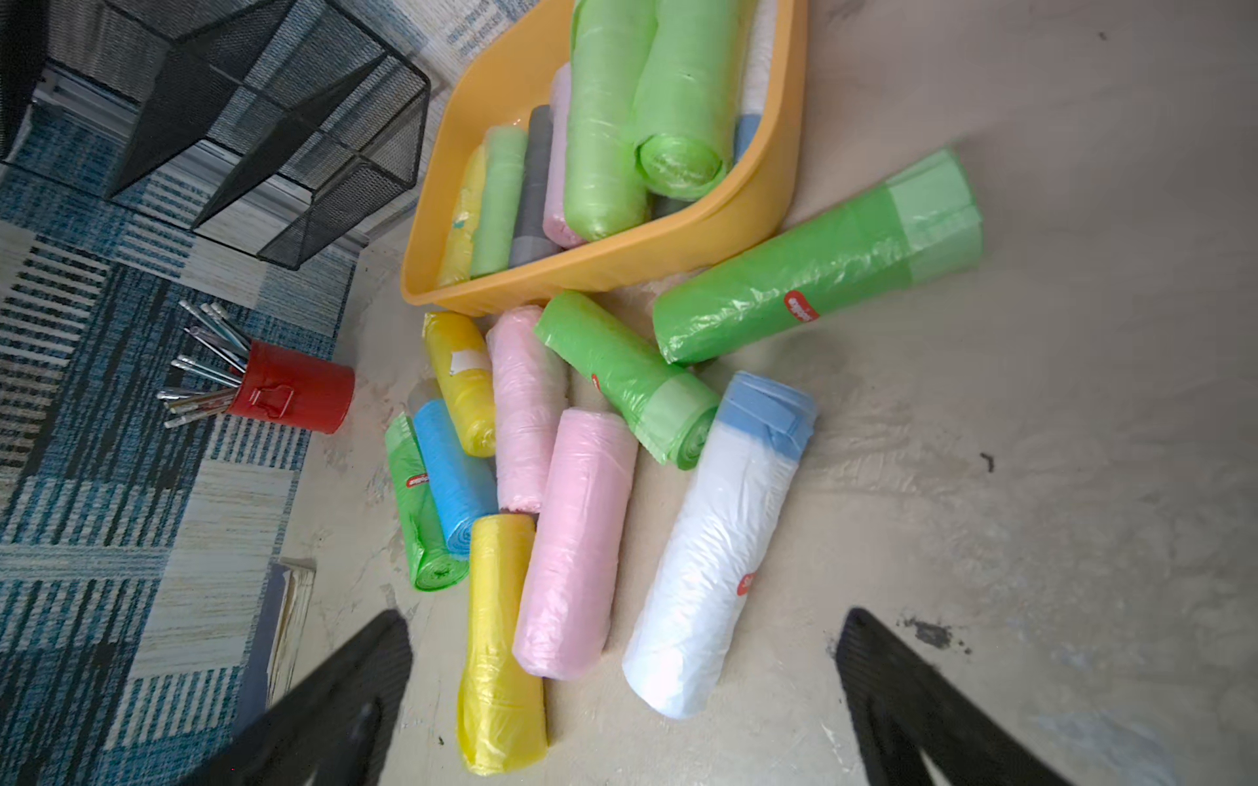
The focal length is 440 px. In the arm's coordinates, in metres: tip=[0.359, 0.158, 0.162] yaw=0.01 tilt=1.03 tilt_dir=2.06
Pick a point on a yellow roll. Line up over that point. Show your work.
Yellow roll: at (500, 694)
Spot straight below the gripper: (820, 618)
Error right in the picture ≈ -0.177 m
Error up in the picture ≈ -0.043 m
Picture right, in the arm's axes = (cos(yaw), sin(yaw)) = (cos(0.01), sin(0.01)) = (1.000, 0.010)
Picture up, in the arm's axes = (-sin(yaw), cos(yaw)) = (-0.010, 1.000)
Move = error right × picture right + error up × picture up = -0.177 × (1.000, 0.010) + (-0.043) × (-0.010, 1.000) = (-0.177, -0.045) m
Goal = tip + move = (0.359, 0.158) + (-0.177, -0.045) = (0.182, 0.113) m
Distance to move = √((-0.177)² + (-0.045)²) = 0.183 m
Lined up to begin with (within 0.02 m)? 0.183 ≥ 0.02, so no
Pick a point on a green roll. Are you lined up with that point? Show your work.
Green roll: at (901, 236)
Spot straight below the gripper: (820, 618)
Error right in the picture ≈ 0.067 m
Error up in the picture ≈ 0.139 m
Picture right, in the arm's axes = (cos(yaw), sin(yaw)) = (cos(0.01), sin(0.01)) = (1.000, 0.010)
Picture up, in the arm's axes = (-sin(yaw), cos(yaw)) = (-0.010, 1.000)
Move = error right × picture right + error up × picture up = 0.067 × (1.000, 0.010) + 0.139 × (-0.010, 1.000) = (0.066, 0.140) m
Goal = tip + move = (0.359, 0.158) + (0.066, 0.140) = (0.425, 0.298) m
Distance to move = √(0.066² + 0.140²) = 0.155 m
Lined up (within 0.02 m)? 0.155 ≥ 0.02, so no
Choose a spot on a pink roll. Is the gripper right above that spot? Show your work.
Pink roll: at (570, 582)
Spot straight below the gripper: (820, 618)
Error right in the picture ≈ -0.119 m
Error up in the picture ≈ 0.014 m
Picture right, in the arm's axes = (cos(yaw), sin(yaw)) = (cos(0.01), sin(0.01)) = (1.000, 0.010)
Picture up, in the arm's axes = (-sin(yaw), cos(yaw)) = (-0.010, 1.000)
Move = error right × picture right + error up × picture up = -0.119 × (1.000, 0.010) + 0.014 × (-0.010, 1.000) = (-0.119, 0.013) m
Goal = tip + move = (0.359, 0.158) + (-0.119, 0.013) = (0.240, 0.171) m
Distance to move = √((-0.119)² + 0.013²) = 0.120 m
Lined up (within 0.02 m)? 0.120 ≥ 0.02, so no
